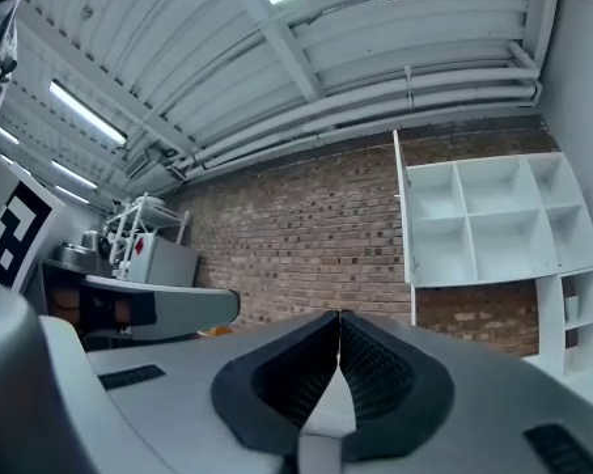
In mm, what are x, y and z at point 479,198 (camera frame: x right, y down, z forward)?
(1099, -210, 861)

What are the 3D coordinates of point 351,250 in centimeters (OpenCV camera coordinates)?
(37.1, 10.0, 132.2)

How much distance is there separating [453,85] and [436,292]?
1.50m

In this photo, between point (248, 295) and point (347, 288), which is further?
point (248, 295)

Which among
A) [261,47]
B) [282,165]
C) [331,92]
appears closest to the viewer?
[261,47]

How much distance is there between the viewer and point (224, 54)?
129.0 centimetres

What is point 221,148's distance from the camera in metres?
1.96

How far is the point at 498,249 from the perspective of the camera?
0.75 m

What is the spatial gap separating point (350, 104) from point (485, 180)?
1.23 m

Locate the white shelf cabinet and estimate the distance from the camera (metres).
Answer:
(500, 212), 0.622 metres

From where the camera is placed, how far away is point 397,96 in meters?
1.14

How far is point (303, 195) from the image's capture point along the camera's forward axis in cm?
169.1

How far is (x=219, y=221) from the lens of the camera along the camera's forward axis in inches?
87.39

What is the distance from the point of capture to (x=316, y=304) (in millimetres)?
1359

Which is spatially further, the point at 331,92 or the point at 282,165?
the point at 282,165

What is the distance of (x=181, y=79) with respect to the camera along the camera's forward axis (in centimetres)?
155.4

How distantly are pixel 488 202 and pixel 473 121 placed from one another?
2.703 ft

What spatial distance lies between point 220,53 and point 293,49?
0.69 m
